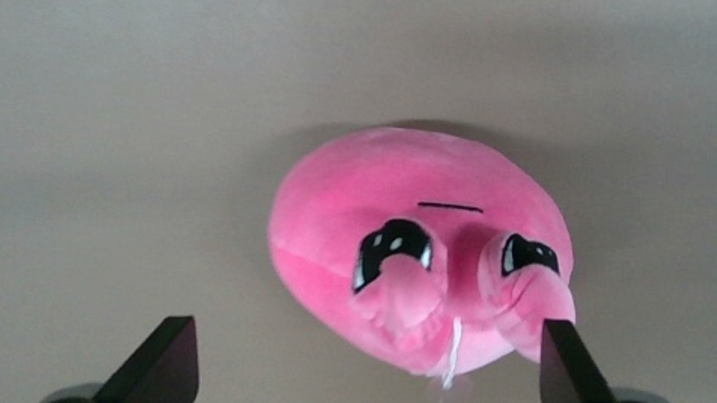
which way to nudge the arm for the pink toy at (416, 239), left or right
A. left B. right
B
The pink toy at (416, 239) — how far ahead of the fingertips along the approach axis?
A. 0.100 metres B. 0.064 metres C. 0.026 metres D. 0.041 metres
A
In the tool frame, what's the up-or-down component of the offset to the pink toy at (416, 239) from the tool axis?
0.005 metres up
